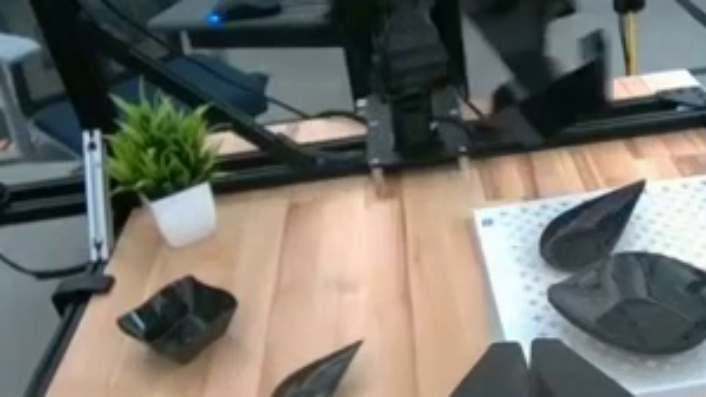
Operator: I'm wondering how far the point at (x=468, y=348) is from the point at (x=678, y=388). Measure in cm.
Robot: roughly 26.5 centimetres
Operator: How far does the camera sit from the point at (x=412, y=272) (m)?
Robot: roughly 0.762 metres
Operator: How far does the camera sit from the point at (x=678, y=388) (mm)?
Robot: roughly 400 millimetres
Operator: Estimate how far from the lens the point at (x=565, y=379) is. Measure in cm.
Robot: roughly 8.7 centimetres
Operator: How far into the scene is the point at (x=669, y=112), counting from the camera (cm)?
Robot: roughly 93.2 centimetres
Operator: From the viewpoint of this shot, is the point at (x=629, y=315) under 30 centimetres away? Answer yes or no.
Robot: no
